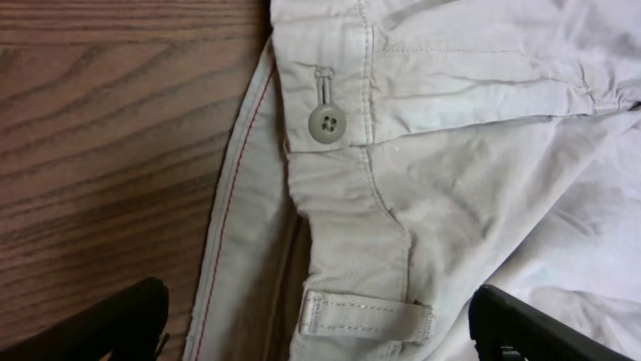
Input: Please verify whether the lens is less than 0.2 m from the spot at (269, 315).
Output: yes
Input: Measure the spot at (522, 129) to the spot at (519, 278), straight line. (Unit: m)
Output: 0.078 m
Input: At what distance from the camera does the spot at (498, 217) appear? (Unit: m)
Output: 0.142 m
